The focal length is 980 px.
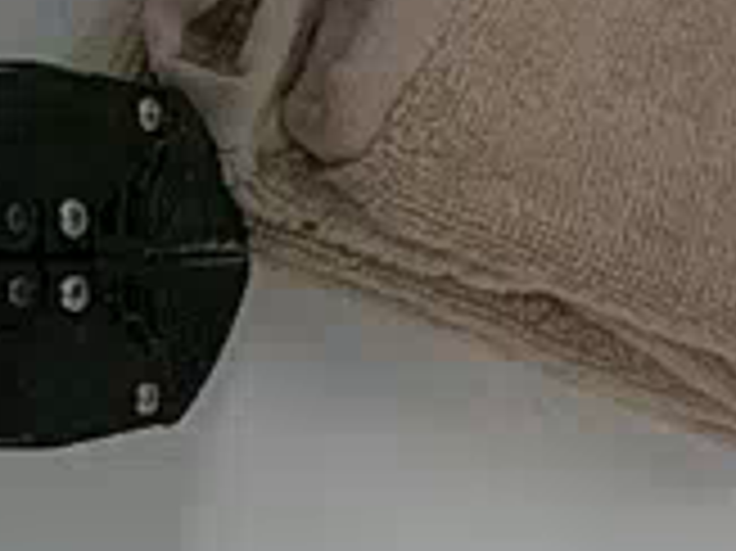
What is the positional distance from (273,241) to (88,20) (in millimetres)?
61

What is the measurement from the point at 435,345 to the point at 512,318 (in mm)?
24

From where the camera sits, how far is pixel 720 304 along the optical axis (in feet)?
0.697

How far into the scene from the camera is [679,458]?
0.246 m

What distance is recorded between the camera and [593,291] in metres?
0.204

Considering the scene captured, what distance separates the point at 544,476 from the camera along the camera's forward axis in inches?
9.19

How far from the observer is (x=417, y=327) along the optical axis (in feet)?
0.751

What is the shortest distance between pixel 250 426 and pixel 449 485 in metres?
0.047

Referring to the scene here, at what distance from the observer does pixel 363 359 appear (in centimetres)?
22.3

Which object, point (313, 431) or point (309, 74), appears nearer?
point (309, 74)

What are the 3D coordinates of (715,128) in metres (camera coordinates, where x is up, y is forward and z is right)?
(0.034, 0.218, 0.081)

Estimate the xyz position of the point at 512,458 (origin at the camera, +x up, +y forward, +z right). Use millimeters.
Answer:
(-43, 232, 35)

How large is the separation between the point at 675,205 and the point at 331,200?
77 millimetres

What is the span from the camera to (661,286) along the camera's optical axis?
20.8 cm

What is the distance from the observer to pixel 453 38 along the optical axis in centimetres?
19.9

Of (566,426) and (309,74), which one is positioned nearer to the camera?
(309,74)

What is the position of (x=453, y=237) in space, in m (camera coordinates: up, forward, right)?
(0.008, 0.197, 0.018)

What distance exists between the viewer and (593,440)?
0.783ft

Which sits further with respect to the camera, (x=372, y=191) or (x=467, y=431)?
(x=467, y=431)

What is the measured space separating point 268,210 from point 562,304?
0.216 feet

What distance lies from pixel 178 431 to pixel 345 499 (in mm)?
38
